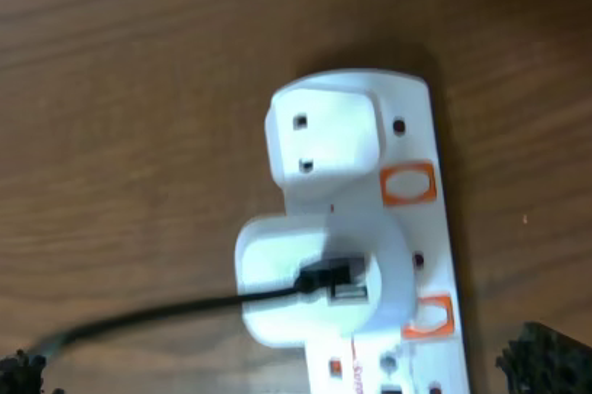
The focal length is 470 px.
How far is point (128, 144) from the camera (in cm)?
27.0
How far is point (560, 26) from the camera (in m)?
0.189
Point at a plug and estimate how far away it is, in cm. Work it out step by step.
Location: (324, 125)
Edge pixels: (269, 147), (380, 134)
Span in pixels = √((380 − 269)² + (147 − 134)²) = 112 px
Physical span ≈ 4.7 cm
Depth = focal length × physical span / span in pixels = 470 × 4.7 / 112 = 19.7 cm
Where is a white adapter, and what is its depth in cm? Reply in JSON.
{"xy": [285, 241], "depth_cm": 17.5}
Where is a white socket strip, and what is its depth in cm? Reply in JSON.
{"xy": [388, 370], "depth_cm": 19.7}
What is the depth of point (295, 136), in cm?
20.1
